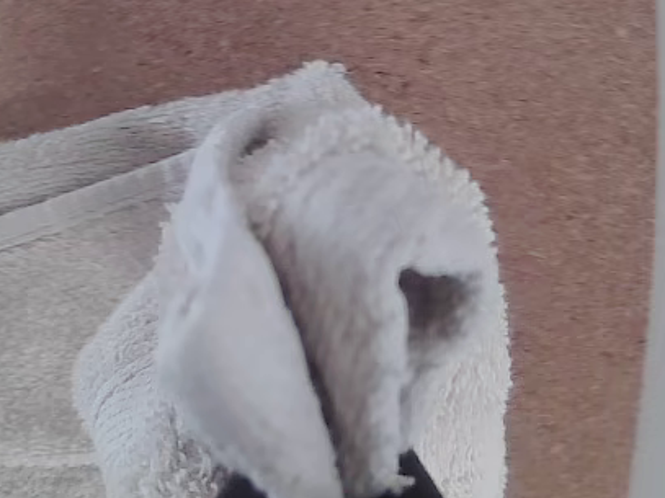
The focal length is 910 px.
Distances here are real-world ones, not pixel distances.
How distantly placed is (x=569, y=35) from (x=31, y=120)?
0.499 ft

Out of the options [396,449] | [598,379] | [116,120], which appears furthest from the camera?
[116,120]

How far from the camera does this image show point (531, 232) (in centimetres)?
21.3

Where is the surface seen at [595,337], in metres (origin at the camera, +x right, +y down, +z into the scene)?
(0.064, 0.021, 0.211)

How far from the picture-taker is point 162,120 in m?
0.232

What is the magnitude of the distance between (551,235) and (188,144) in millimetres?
95

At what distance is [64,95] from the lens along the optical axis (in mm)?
245

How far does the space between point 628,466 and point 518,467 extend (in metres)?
0.028

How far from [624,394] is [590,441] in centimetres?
1.5

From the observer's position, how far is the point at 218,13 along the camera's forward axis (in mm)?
231

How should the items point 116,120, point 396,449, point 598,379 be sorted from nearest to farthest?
point 396,449, point 598,379, point 116,120

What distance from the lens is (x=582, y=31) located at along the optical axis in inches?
8.21

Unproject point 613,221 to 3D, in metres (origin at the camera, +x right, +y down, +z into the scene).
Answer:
(0.067, -0.007, 0.208)

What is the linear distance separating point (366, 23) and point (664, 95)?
0.077 metres

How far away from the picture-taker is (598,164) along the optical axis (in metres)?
0.209

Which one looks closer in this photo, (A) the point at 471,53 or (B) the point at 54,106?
(A) the point at 471,53

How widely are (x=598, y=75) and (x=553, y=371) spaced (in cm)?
7.3

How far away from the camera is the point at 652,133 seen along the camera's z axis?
20.6 cm

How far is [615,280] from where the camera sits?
209mm

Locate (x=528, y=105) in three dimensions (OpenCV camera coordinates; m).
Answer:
(0.047, -0.035, 0.212)

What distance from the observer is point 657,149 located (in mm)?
206

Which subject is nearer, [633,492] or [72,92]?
[633,492]

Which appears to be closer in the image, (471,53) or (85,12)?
(471,53)
